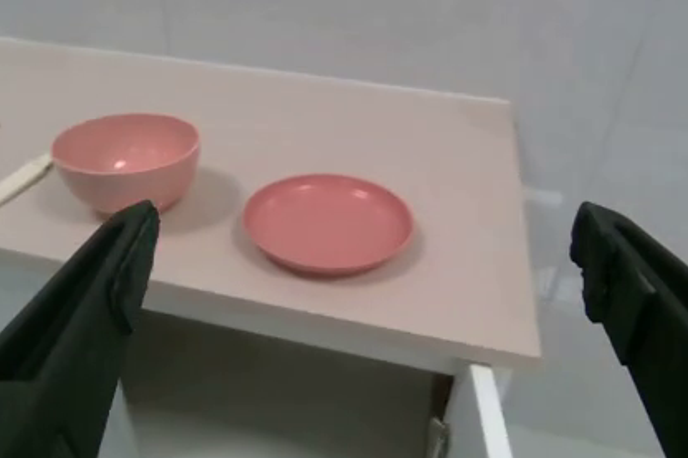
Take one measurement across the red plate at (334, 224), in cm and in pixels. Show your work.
Physical span ≈ 16.2 cm
Opposite edges: (245, 224), (412, 224)
Span in the image = 412 − 245 = 167 px
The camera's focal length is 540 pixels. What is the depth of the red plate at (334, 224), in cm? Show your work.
Distance from the camera = focal length × physical span / span in the image = 540 × 16.2 / 167 = 52.4 cm
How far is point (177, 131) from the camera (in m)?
0.584
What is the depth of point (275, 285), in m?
0.469
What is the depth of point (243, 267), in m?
0.489
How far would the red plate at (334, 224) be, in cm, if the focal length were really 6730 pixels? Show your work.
Distance from the camera = focal length × physical span / span in the image = 6730 × 16.2 / 167 = 652.9 cm
